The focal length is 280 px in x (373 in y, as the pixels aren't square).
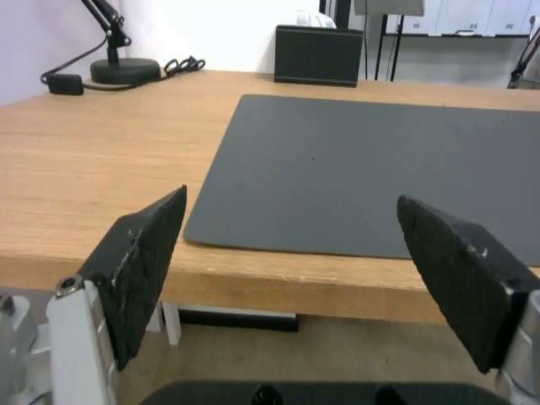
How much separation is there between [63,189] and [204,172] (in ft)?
0.45

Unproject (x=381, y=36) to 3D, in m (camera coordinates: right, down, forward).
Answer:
(1.053, -1.179, 2.562)

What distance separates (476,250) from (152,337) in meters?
1.21

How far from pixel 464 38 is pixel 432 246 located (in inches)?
135.37

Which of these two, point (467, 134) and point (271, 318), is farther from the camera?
point (271, 318)

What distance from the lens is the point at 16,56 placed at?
2.476 feet

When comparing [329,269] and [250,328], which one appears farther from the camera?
[250,328]

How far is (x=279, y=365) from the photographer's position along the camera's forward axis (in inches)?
40.41

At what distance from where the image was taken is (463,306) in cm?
8.9

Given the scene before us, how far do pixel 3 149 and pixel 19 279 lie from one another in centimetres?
20.1

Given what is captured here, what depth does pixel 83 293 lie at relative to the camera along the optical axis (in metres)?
0.07

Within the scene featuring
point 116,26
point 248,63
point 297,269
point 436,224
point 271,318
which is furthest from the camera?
point 271,318

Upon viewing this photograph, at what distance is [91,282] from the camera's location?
0.08 m

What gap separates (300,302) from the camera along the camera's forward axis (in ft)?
0.68

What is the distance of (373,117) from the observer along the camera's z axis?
47.5cm

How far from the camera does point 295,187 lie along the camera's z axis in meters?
0.28

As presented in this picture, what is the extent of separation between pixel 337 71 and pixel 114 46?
0.52 meters

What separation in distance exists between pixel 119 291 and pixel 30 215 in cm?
22.8

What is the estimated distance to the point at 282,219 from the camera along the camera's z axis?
0.24 metres

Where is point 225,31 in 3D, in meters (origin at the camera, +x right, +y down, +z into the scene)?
(-0.121, -0.357, 0.758)

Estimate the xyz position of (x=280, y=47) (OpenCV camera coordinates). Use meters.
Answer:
(0.027, -0.277, 0.647)

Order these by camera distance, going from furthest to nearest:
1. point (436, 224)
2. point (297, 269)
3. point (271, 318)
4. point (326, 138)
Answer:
point (271, 318) > point (326, 138) > point (297, 269) > point (436, 224)

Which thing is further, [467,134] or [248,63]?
[248,63]
